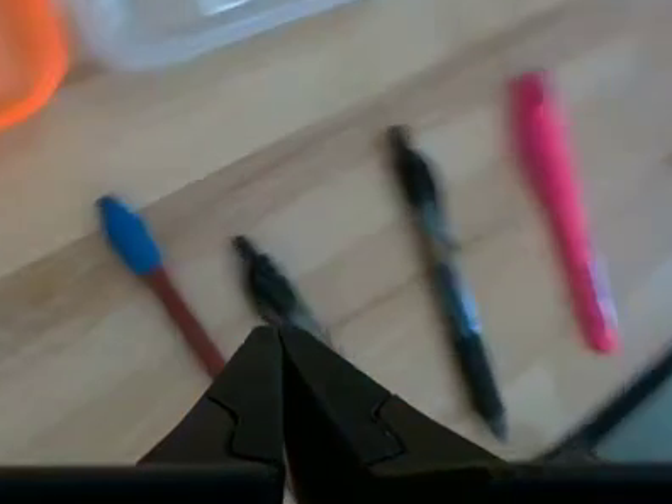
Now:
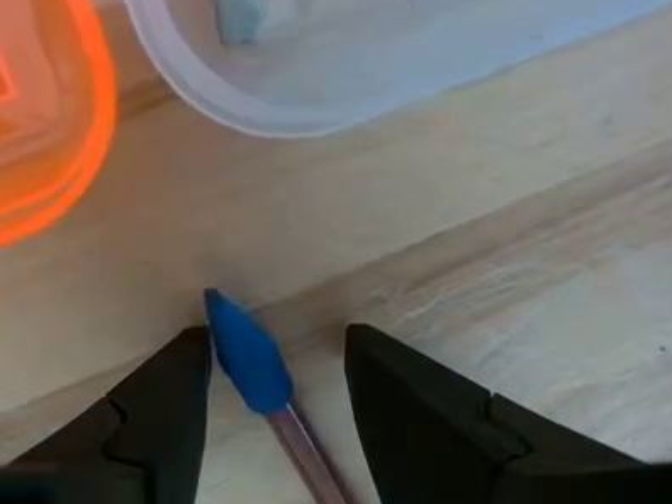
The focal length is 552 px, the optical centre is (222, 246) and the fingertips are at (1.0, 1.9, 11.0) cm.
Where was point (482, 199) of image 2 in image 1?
[258, 136]
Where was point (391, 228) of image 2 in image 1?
[210, 156]
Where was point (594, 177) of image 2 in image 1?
[314, 129]
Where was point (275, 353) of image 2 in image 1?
[147, 235]
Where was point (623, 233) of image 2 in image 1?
[335, 161]
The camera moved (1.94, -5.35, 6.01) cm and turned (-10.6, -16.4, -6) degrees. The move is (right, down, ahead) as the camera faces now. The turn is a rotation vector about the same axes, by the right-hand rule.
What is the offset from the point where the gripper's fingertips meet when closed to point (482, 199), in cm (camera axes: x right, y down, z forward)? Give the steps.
Same point in image 1: (258, 136)
Lens distortion: small
With the camera's turn undone = (258, 136) rotated by (10.6, 16.4, 6) degrees = (451, 26)
Shift in y = 26 - 199 = -173 px
Pixels from centre = 26 - 246 = -220 px
Depth = (focal length · move down - pixels from centre · move ahead) / shift = (552 · (-5.35) - (-220) · 6.01) / (-173) = (-2953.2 - (-1322.2)) / (-173) = -1631 / (-173) = 9.4 cm
Right of the camera = (x - centre x) · depth / focal length = (482 - 222) · 9.4 / 552 = 4.4 cm
Down from the camera = (y - centre y) · depth / focal length = (199 - 246) · 9.4 / 552 = -0.8 cm
Offset = (right, down, depth) - fingertips = (4.4, -0.8, 9.4) - (1.0, 1.9, 11.0) = (3.4, -2.7, -1.6) cm
Would the fingertips close on that exact spot? no
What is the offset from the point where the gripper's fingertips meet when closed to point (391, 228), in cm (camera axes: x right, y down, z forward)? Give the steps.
Same point in image 1: (210, 156)
Lens distortion: small
With the camera's turn undone = (210, 156) rotated by (10.6, 16.4, 6) degrees = (392, 48)
Shift in y = 48 - 228 = -180 px
Pixels from centre = 48 - 246 = -198 px
Depth = (focal length · move down - pixels from centre · move ahead) / shift = (552 · (-5.35) - (-198) · 6.01) / (-180) = (-2953.2 - (-1189.98)) / (-180) = -1763.22 / (-180) = 9.8 cm
Right of the camera = (x - centre x) · depth / focal length = (391 - 222) · 9.8 / 552 = 3.0 cm
Down from the camera = (y - centre y) · depth / focal length = (228 - 246) · 9.8 / 552 = -0.3 cm
Offset = (right, down, depth) - fingertips = (3.0, -0.3, 9.8) - (1.0, 1.9, 11.0) = (2.0, -2.2, -1.2) cm
Would the fingertips close on that exact spot? no
